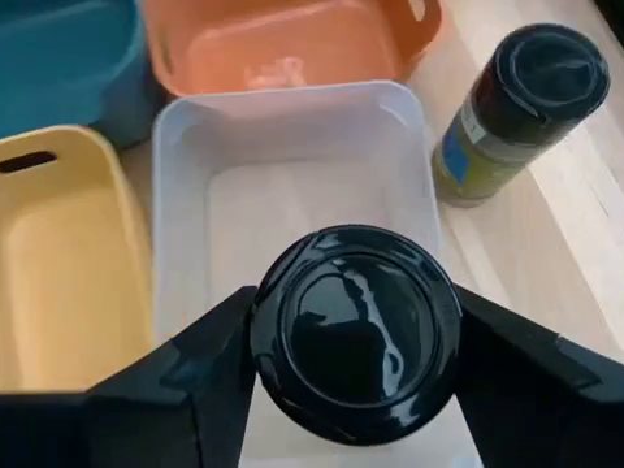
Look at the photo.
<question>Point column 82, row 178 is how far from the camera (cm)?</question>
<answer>Around 23.9 centimetres.</answer>
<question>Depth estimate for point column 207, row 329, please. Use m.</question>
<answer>About 0.078 metres.</answer>
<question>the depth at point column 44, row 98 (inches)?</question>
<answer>The depth is 10.8 inches.</answer>
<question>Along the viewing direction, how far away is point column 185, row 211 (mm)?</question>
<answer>It's 220 millimetres away.</answer>
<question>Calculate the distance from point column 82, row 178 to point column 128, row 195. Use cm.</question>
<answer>Around 5.6 centimetres, point to point.</answer>
